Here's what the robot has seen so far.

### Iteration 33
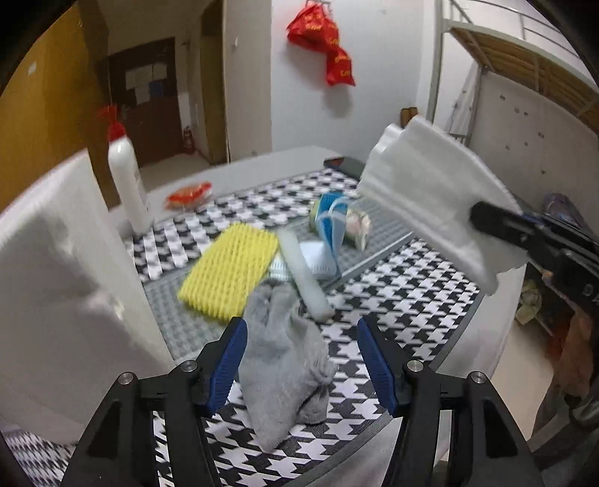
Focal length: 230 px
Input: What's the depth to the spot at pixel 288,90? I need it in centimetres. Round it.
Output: 108 centimeters

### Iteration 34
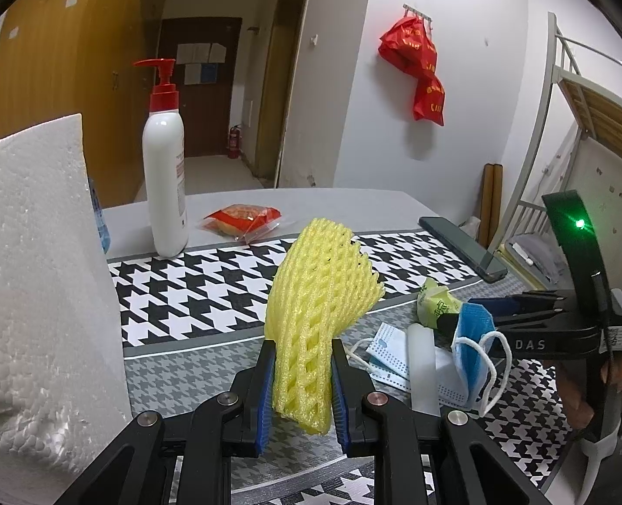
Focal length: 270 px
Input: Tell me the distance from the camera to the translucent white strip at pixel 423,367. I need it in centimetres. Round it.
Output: 17 centimeters
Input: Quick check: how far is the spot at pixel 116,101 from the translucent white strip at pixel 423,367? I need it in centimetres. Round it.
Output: 213 centimeters
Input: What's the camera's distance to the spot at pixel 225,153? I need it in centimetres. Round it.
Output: 346 centimeters
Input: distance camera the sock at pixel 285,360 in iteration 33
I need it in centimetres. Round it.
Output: 16 centimeters

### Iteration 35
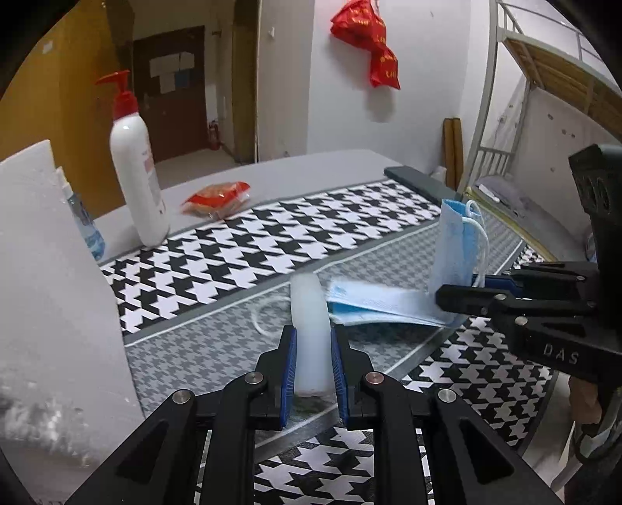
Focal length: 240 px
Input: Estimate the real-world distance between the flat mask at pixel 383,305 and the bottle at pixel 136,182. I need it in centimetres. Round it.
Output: 24 centimeters
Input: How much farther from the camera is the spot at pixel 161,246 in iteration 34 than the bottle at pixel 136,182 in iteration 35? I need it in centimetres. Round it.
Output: 7 centimeters
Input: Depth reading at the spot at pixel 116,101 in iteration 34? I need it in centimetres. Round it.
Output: 127 centimeters
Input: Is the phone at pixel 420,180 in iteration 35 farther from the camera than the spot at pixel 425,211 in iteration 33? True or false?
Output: true
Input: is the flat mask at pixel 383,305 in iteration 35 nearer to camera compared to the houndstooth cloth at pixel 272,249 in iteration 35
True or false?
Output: true
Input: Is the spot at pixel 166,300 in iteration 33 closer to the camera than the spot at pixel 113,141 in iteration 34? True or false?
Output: true
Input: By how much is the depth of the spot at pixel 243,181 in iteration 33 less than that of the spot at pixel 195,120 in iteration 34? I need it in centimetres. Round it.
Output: 264 centimeters
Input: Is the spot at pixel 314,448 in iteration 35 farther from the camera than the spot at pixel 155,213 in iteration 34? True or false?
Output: false
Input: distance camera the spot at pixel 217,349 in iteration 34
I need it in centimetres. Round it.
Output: 17 centimeters
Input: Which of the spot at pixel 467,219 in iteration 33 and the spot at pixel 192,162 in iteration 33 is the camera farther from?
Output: the spot at pixel 192,162 in iteration 33
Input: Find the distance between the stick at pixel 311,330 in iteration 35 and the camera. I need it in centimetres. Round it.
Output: 12 centimeters
